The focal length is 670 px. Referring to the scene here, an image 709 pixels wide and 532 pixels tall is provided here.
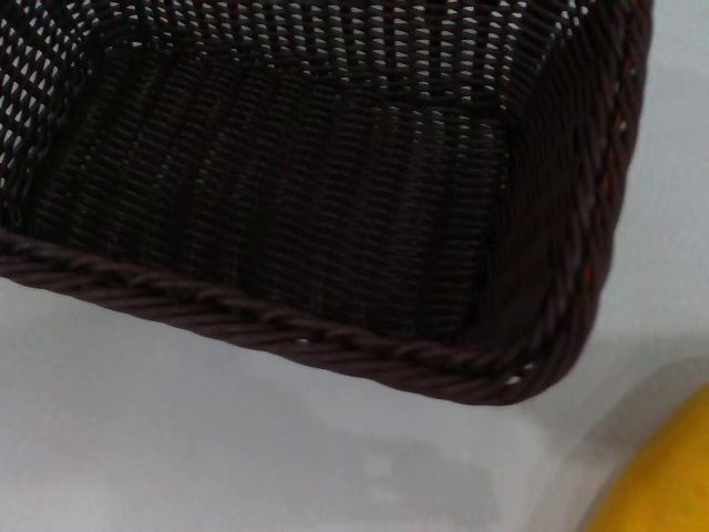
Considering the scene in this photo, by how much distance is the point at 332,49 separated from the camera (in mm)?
361

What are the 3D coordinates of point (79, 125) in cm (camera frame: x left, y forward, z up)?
(15.8, 37.8, 7.9)

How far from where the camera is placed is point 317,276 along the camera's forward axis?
335 millimetres

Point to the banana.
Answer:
[665,488]

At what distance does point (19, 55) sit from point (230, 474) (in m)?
0.240

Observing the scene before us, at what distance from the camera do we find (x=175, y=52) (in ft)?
1.291

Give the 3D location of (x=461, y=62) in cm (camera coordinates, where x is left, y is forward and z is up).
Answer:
(-5.1, 34.5, 10.5)

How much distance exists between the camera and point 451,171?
0.354 m

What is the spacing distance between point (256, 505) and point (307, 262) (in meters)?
0.117

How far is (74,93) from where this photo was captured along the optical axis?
385mm

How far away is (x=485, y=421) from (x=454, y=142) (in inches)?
5.78

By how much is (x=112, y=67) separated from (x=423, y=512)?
0.298 m

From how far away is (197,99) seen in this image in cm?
38.1

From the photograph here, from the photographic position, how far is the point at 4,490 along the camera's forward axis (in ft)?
1.047

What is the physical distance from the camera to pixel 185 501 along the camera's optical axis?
31.0 centimetres
